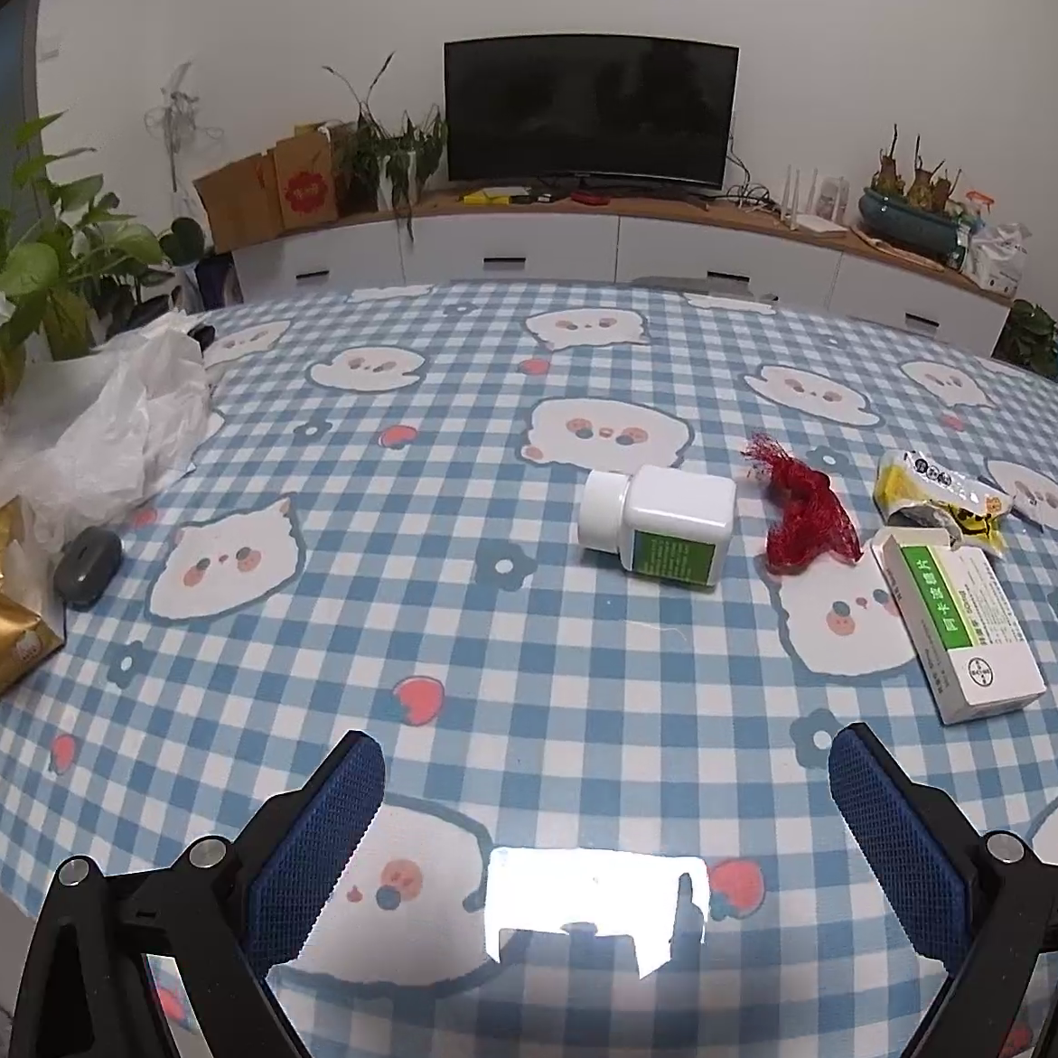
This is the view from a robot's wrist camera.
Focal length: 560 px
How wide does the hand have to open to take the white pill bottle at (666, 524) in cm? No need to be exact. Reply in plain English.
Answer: It's about 7 centimeters across.
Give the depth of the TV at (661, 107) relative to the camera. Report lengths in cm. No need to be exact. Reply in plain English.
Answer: It's 99 centimeters away.
